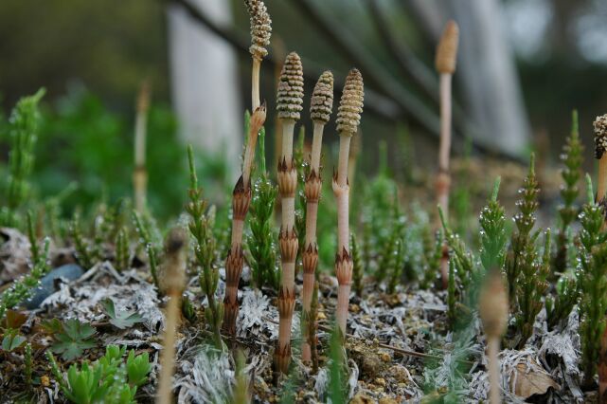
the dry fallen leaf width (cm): 1.7
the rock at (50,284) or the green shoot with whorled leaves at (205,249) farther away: rock
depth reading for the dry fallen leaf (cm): 45.1
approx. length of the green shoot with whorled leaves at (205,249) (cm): 9.5
